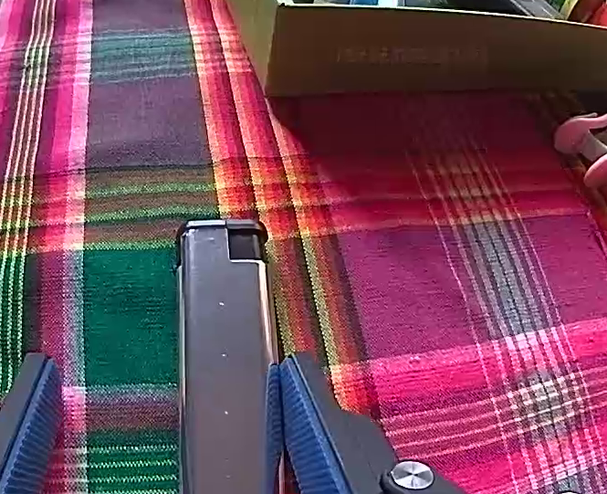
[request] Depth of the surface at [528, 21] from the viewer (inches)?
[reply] 6.9 inches
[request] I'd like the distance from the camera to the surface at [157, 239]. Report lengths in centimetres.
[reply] 14.3 centimetres
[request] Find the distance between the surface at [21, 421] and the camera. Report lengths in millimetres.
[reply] 87 millimetres
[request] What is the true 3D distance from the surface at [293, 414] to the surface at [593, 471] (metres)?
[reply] 0.091 metres
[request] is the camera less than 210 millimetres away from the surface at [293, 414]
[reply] yes
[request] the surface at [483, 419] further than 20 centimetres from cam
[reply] no
